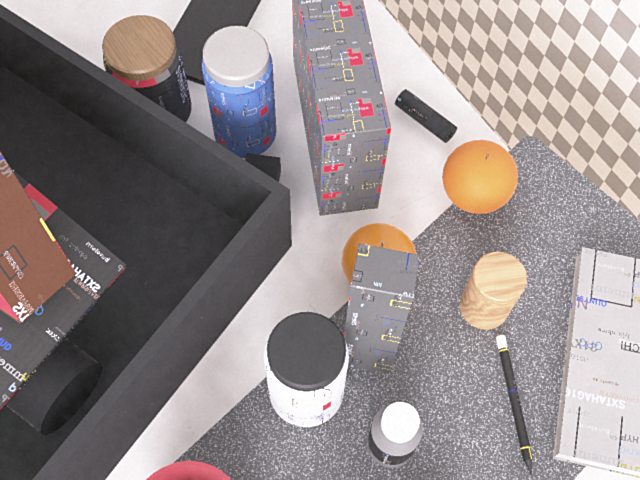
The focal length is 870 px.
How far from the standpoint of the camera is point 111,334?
82.4cm

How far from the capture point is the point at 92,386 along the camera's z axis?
0.79 m

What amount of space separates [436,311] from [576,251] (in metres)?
0.16

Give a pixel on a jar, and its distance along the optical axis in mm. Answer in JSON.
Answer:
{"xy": [306, 368], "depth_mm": 679}

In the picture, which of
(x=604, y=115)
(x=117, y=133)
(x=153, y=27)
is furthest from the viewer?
(x=604, y=115)

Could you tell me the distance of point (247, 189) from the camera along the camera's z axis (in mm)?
789

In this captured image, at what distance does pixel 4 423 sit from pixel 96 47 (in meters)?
0.42

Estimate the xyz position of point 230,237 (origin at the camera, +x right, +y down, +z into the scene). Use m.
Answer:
(-0.089, -0.002, 0.868)

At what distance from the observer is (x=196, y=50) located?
0.96 m

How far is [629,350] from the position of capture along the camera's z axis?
0.80 m

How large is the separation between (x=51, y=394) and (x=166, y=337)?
0.11 meters

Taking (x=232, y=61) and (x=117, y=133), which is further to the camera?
(x=117, y=133)

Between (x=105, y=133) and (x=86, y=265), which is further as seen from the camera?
(x=105, y=133)

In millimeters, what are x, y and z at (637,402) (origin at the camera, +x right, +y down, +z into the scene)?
(286, 147, 783)

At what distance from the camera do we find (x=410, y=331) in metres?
0.83

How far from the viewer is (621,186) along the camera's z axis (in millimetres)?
1236

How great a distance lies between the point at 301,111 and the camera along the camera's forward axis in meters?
0.94

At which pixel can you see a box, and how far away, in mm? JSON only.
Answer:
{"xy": [379, 305], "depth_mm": 658}

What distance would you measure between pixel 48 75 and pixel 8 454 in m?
0.37
